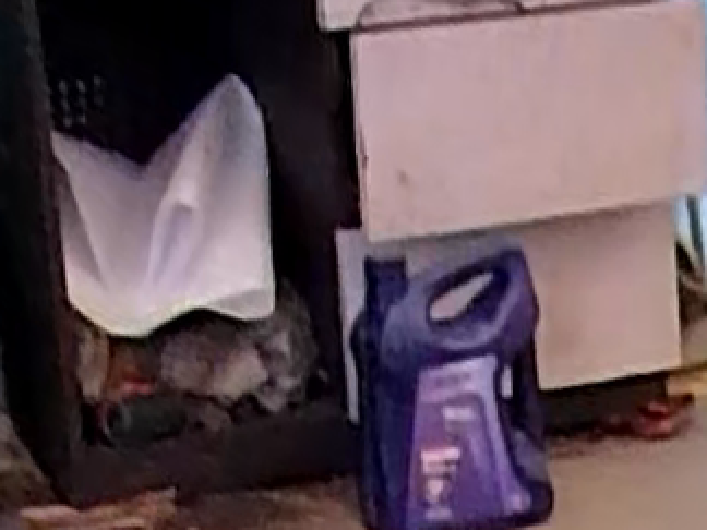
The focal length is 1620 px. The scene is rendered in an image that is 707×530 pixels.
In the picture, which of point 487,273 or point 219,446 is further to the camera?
point 219,446

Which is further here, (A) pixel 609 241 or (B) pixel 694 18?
(A) pixel 609 241

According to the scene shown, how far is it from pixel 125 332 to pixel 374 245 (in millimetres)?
335

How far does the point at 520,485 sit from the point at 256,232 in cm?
43.9

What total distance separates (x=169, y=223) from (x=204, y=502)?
0.39m

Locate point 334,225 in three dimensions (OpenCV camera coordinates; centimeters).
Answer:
(-2.3, -4.9, 203.0)

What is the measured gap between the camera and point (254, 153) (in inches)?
80.06

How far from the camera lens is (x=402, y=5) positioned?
5.954 ft

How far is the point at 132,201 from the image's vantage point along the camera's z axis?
1910 millimetres

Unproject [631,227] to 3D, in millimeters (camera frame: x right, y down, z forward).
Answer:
(353, -48, 2112)

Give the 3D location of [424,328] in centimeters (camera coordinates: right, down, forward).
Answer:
(7.8, 7.0, 181.8)

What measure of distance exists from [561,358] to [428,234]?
0.26 m

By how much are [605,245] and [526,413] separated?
9.21 inches

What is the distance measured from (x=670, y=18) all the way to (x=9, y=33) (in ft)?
2.46

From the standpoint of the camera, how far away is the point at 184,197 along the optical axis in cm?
190.6

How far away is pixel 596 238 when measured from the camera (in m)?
2.04

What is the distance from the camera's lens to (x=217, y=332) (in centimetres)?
206.4

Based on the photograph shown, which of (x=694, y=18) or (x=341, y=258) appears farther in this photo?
(x=341, y=258)

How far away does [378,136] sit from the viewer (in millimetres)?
1897

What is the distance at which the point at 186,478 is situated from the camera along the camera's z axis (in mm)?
2079

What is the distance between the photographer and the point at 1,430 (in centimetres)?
225.6
